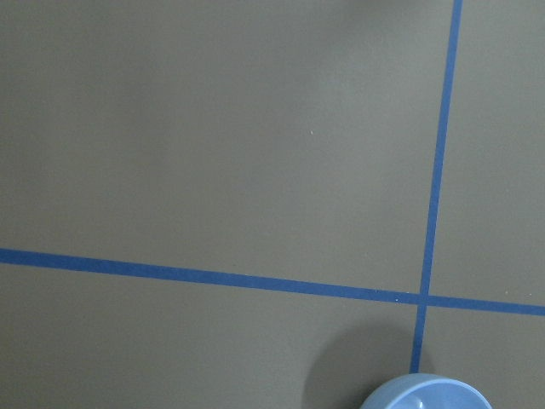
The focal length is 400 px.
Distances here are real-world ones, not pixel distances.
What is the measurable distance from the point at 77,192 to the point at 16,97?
7.7 centimetres

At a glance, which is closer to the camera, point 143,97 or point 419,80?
point 143,97

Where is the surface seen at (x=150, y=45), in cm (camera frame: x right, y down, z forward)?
(-9.3, -12.2, 29.9)

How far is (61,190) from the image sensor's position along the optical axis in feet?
0.933

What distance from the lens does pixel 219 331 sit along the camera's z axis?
1.044 feet

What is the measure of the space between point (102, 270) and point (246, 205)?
0.390 ft

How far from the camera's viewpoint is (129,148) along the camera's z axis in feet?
0.973

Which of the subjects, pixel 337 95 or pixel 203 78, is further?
pixel 337 95

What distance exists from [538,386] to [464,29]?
0.375 meters

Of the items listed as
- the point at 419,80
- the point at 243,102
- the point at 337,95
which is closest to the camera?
the point at 243,102

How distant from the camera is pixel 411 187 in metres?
0.365

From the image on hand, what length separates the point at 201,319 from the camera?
1.031ft

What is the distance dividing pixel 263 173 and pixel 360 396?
0.715 ft

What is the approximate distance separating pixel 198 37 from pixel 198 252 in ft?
0.552

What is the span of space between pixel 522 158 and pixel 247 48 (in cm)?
29.7

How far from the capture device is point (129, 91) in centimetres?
29.6

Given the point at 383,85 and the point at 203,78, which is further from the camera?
the point at 383,85

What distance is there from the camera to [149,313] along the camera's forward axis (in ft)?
0.994

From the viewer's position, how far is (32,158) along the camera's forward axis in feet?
0.915

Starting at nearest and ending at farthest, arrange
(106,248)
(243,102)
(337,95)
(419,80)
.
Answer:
1. (106,248)
2. (243,102)
3. (337,95)
4. (419,80)

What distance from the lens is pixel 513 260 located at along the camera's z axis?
1.315ft

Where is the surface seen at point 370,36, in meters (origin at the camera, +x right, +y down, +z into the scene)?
(0.086, -0.151, 0.350)

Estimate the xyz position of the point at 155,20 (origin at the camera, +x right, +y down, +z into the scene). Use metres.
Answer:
(-0.089, -0.141, 0.300)
